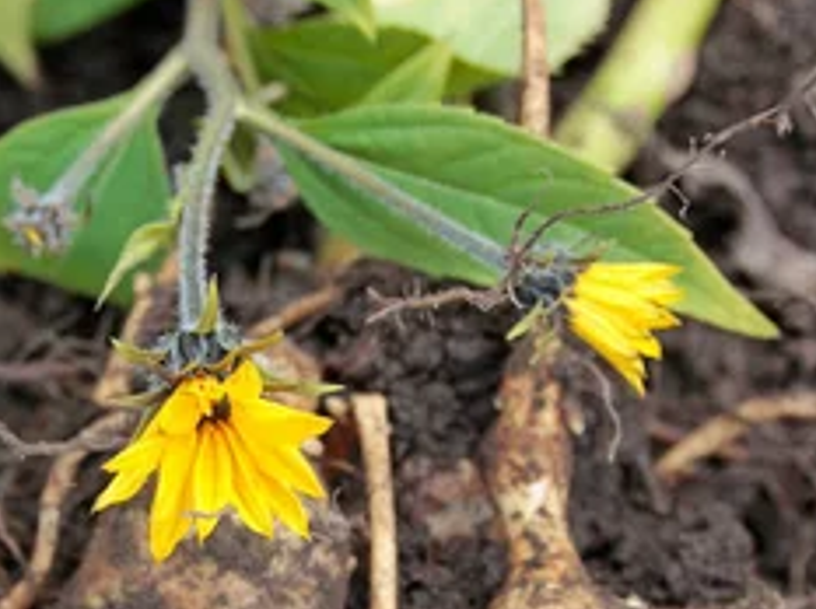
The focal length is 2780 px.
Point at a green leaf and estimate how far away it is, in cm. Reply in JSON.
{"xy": [495, 201], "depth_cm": 39.4}
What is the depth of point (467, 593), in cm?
41.6
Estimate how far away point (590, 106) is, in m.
0.470
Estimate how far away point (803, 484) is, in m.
0.461
